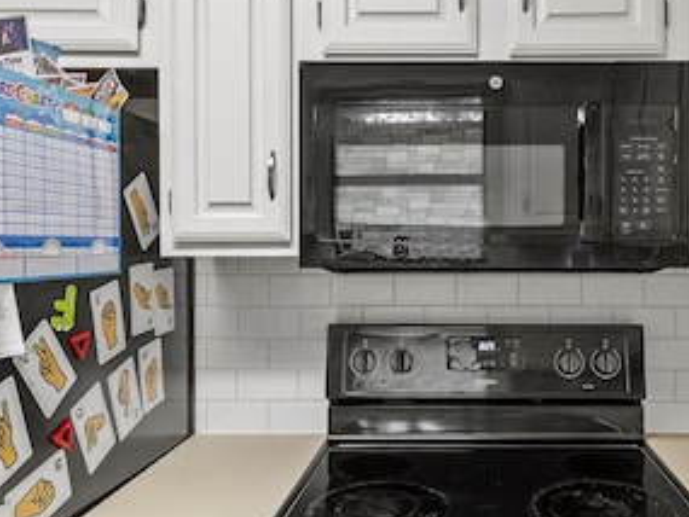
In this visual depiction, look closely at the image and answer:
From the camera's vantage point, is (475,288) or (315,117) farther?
(475,288)

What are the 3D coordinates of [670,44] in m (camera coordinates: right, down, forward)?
(0.66, -0.43, 1.63)

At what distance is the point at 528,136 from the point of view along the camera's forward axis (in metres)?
1.58

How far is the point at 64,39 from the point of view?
5.82ft

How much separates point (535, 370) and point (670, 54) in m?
0.77

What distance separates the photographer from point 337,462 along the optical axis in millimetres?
1843

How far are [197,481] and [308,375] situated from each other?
1.38 feet

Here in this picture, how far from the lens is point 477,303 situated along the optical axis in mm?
2001

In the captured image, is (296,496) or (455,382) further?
(455,382)

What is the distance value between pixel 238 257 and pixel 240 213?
210mm

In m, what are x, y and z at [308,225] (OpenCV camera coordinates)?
(-0.06, -0.06, 1.65)

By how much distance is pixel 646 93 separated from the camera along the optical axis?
5.04 feet

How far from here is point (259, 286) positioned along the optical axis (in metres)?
2.09

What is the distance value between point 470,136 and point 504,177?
4.0 inches

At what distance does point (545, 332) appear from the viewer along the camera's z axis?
1923mm

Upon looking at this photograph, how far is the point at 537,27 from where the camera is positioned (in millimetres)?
1657

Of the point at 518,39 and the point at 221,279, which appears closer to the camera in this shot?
the point at 518,39

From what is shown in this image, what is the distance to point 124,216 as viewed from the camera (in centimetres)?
173

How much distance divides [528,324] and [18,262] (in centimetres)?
110

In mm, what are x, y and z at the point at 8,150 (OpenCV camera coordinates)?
(-498, -164, 1351)

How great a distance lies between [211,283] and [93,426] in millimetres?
548
